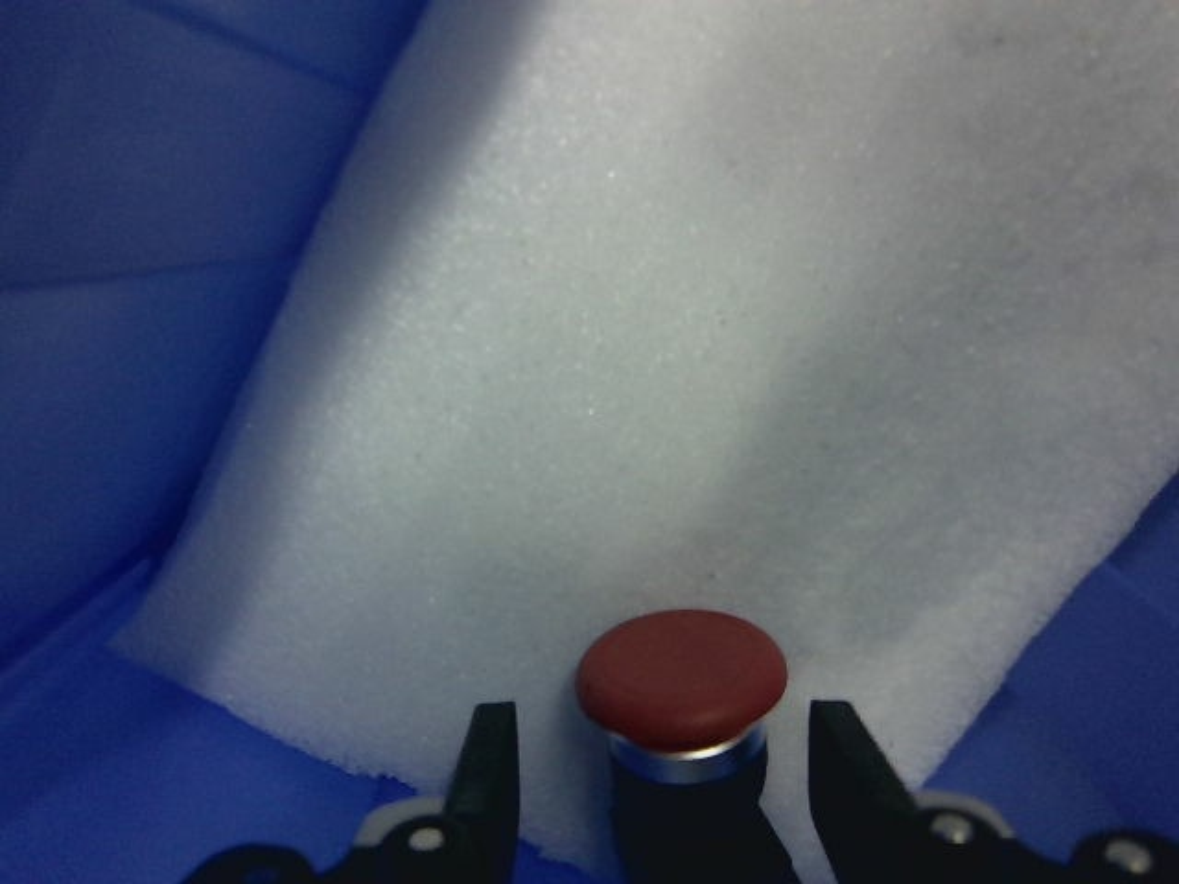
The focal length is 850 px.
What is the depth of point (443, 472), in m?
0.168
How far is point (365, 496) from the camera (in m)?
0.169
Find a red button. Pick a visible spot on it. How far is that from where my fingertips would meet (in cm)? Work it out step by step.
Where the fingertips would meet: pixel (660, 751), depth: about 16.0 cm
Red button: pixel (677, 680), depth: about 15.3 cm
Ahead = object depth - fingertip depth = 15.3 - 16.0 = -0.7 cm
Right of the fingertips: about 0.2 cm
Down from the fingertips: about -1.5 cm
Straight-line distance = sqrt(ahead^2 + right^2 + down^2) = sqrt((-0.7)^2 + 0.2^2 + (-1.5)^2) = 1.7 cm
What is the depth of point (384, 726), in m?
0.183
